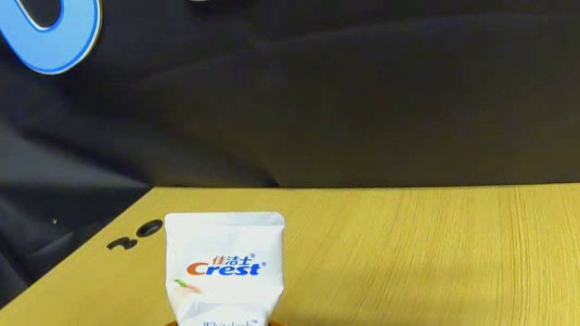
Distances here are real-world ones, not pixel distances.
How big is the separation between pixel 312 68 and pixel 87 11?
0.31 metres

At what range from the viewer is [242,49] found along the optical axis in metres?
0.36

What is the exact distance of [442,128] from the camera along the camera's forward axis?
0.35 meters

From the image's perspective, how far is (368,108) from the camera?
1.198ft

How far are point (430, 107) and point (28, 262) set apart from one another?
1066 mm

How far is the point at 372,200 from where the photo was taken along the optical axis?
0.44 meters

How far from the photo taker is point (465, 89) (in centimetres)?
30.4

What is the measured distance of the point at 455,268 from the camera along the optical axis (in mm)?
290

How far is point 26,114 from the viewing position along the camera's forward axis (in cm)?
61.4

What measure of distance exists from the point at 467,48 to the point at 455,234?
20.5 centimetres

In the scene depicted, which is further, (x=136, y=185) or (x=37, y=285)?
(x=136, y=185)

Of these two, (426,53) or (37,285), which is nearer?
(426,53)

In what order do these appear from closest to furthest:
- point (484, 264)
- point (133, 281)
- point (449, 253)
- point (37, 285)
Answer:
point (484, 264) → point (449, 253) → point (133, 281) → point (37, 285)

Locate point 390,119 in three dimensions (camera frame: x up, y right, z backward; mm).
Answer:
(53, 110, -365)

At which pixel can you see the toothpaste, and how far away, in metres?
(224,294), 0.124 metres

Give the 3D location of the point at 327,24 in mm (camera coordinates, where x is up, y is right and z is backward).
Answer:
(149, 41, -309)

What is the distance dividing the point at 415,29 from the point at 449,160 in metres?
0.17

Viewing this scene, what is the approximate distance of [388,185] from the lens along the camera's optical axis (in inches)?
17.17
